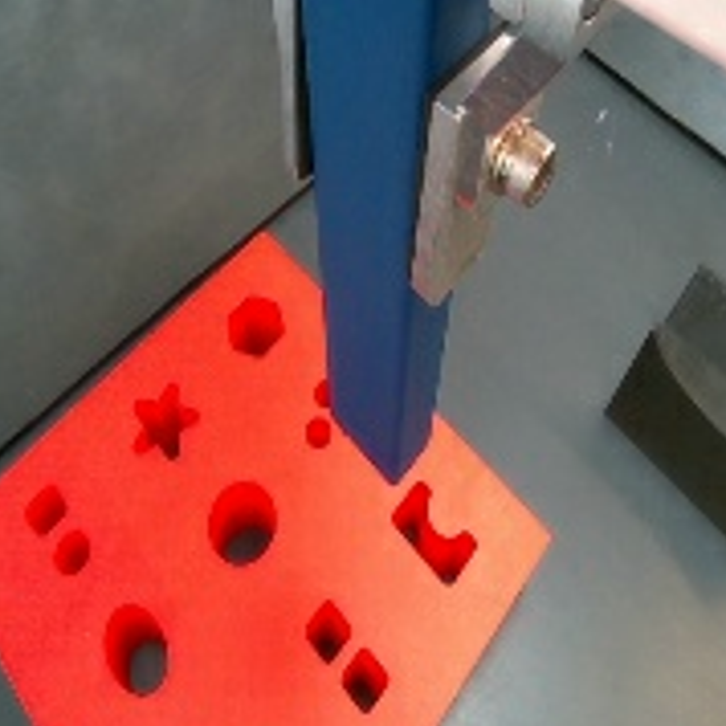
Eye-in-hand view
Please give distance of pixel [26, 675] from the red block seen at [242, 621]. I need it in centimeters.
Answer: The actual distance between pixel [26, 675] and the red block seen at [242, 621] is close to 10.3 cm.
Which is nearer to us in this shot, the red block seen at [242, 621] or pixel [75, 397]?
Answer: The red block seen at [242, 621] and pixel [75, 397] differ in depth, and the closer of them is the red block seen at [242, 621].
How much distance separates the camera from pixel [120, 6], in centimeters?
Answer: From where the picture was taken, pixel [120, 6] is about 40.7 cm away.
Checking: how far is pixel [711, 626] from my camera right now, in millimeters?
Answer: The distance between the lens and pixel [711, 626] is 384 mm.
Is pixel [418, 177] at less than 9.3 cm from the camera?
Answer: No.
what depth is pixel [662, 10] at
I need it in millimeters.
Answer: Pixel [662, 10] has a depth from the camera of 70 mm.
